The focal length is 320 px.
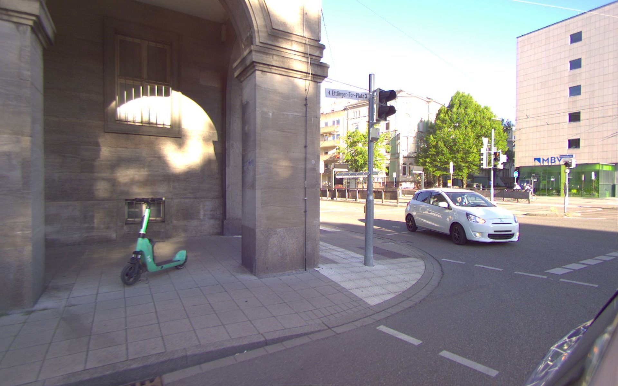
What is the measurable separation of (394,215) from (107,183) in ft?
41.1

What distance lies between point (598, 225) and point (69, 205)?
1597 centimetres

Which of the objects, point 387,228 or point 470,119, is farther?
point 470,119

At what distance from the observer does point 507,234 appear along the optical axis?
833 cm

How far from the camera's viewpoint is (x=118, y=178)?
7.02 metres

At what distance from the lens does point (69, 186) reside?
6598 mm

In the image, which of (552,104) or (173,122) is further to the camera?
(552,104)

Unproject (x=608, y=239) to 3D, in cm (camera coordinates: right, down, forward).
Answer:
(841, 133, 884)

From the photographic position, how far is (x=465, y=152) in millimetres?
45239

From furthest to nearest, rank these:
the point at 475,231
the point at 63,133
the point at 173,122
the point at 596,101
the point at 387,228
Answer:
the point at 596,101, the point at 387,228, the point at 475,231, the point at 173,122, the point at 63,133

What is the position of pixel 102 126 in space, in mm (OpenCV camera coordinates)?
(-4339, -1291, 6864)

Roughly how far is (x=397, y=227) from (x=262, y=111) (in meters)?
8.20

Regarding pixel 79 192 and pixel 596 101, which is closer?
pixel 79 192

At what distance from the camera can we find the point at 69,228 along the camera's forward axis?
658cm

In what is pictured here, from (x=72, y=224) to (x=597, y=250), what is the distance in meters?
11.7

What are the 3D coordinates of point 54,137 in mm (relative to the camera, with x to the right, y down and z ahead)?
(-5057, -1015, 6447)

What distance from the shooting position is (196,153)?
310 inches

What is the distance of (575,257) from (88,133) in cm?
1063

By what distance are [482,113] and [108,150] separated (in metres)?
50.4

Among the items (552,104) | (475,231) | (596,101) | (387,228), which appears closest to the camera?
(475,231)

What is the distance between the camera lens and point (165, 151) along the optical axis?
24.6 feet

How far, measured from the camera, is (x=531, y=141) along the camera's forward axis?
45.7 meters

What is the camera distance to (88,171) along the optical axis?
6.75 m
